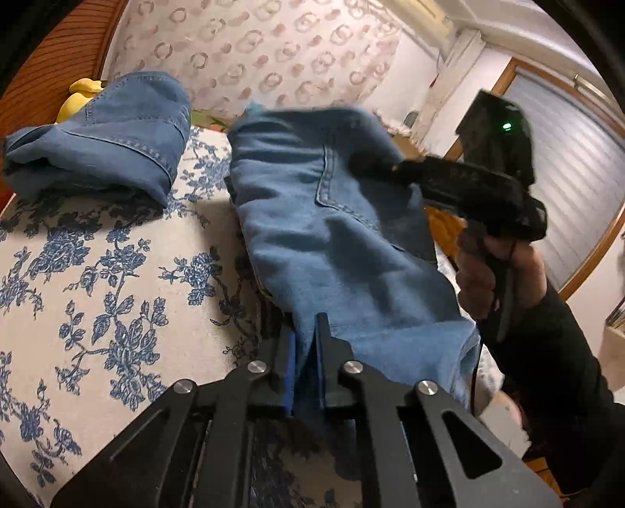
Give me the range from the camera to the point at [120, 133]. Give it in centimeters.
13 cm
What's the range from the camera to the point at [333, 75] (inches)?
62 in
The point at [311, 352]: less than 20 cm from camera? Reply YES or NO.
YES
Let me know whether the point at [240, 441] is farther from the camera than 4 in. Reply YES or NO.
NO
